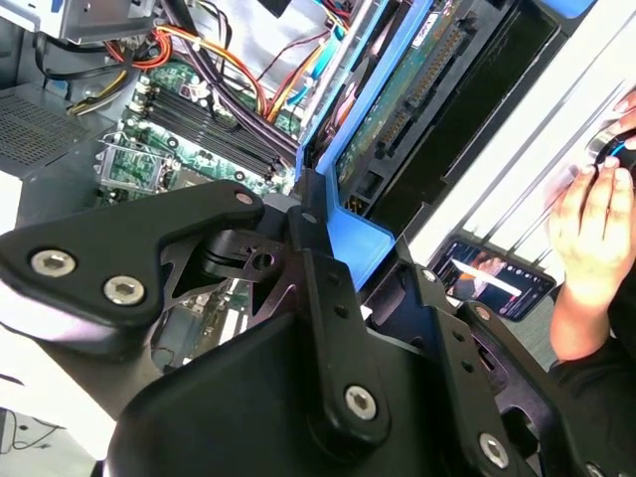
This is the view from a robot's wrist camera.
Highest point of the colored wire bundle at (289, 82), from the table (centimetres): 7.4
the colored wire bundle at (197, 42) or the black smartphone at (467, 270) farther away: black smartphone
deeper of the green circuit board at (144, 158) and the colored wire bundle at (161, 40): green circuit board
